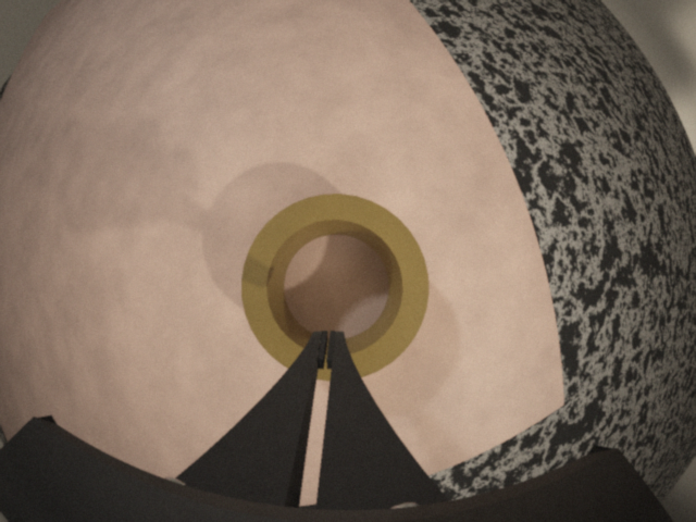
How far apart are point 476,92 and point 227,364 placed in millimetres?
1496

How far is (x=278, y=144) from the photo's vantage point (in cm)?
20.7

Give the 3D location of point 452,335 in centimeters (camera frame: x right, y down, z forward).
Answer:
(8.0, 5.7, 19.8)

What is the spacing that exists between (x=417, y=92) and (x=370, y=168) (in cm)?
9.1

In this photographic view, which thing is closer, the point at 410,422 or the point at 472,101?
the point at 410,422

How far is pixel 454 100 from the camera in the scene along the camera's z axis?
0.21 m

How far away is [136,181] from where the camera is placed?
8.00 inches

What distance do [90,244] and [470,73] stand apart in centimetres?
160.9

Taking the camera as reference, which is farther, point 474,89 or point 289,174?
point 474,89

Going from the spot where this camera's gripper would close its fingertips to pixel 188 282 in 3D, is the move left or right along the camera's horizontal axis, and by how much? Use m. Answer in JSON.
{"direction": "left", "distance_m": 0.119}

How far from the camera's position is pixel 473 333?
198mm

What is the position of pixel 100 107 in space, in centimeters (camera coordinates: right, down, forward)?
(-30.8, -19.2, 21.0)

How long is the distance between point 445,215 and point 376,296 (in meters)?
0.08

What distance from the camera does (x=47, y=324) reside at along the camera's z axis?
18.8cm

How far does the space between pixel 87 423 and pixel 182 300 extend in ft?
0.76

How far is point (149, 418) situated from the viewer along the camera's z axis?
186 millimetres

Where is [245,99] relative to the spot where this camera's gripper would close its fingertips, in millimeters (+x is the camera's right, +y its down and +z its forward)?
(-84, -179, 90)

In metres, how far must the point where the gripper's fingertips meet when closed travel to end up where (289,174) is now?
0.14

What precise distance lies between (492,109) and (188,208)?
4.675 ft

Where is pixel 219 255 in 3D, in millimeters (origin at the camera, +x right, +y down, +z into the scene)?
(-99, -5, 199)

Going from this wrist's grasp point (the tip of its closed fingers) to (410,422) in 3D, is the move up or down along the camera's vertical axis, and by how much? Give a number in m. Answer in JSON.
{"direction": "down", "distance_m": 0.095}

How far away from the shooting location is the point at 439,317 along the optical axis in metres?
0.20

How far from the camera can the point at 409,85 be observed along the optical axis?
0.704 feet

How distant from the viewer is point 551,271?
1048 millimetres
